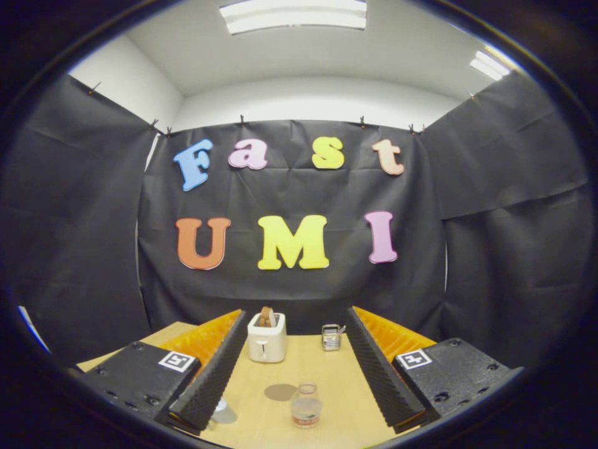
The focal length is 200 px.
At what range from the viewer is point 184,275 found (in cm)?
92.2

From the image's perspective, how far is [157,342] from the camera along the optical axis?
0.553 meters

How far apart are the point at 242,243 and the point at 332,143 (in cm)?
84.9

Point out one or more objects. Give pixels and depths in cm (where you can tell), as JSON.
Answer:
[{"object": "flat round brown coaster", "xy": [280, 392]}, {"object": "small shiny metal container", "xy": [332, 337], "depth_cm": 64.6}]

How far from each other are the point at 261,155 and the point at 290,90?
34.81 inches

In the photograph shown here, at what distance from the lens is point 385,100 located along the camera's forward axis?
4.329ft

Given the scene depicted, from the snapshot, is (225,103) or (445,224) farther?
(225,103)

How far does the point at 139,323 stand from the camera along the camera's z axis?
29.49 inches

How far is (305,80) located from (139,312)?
2.359 metres

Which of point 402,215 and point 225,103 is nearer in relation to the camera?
point 402,215

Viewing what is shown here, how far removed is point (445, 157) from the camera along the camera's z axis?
97.6 cm

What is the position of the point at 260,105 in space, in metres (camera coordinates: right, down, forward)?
(-0.303, -1.094, 1.352)

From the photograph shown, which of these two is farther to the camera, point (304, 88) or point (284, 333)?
point (304, 88)

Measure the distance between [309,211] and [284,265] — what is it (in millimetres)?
341

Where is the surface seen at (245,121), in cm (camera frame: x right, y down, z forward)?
(-36.0, -80.3, 119.1)

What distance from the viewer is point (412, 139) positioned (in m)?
1.184

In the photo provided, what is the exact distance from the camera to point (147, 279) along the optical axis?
89.4 centimetres

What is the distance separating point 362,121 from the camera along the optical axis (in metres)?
1.222
